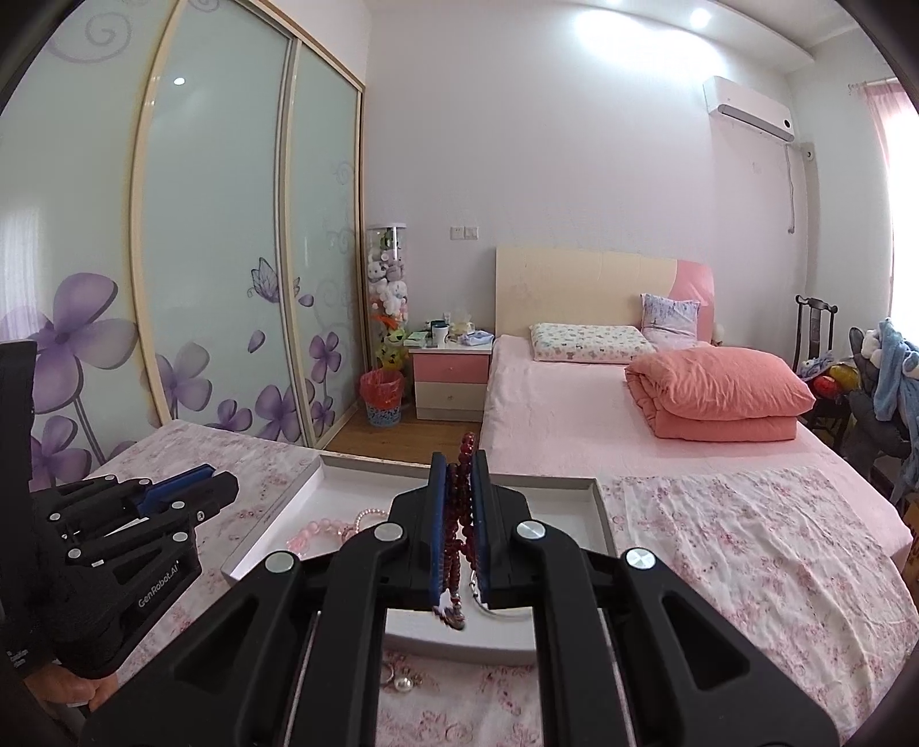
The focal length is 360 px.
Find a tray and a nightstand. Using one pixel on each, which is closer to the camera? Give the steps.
Tray: at (336, 486), depth: about 39.0 cm
Nightstand: at (451, 374), depth: about 200.1 cm
Compare the depths: 39.0 < 200.1
Closer to the camera: tray
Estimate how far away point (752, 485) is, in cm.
33.8
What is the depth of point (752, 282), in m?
1.844
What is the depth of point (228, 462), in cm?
42.4
